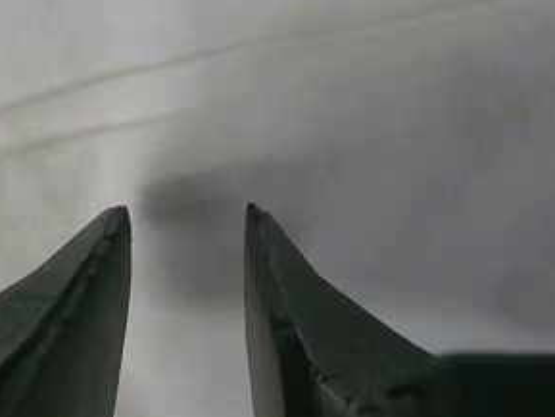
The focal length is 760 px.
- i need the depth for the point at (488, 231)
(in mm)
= 165
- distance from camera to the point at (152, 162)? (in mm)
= 164
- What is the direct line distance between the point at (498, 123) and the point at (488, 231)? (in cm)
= 2.3
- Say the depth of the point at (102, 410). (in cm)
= 11.4
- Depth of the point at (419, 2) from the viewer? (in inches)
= 5.9
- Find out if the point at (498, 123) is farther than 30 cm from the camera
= No
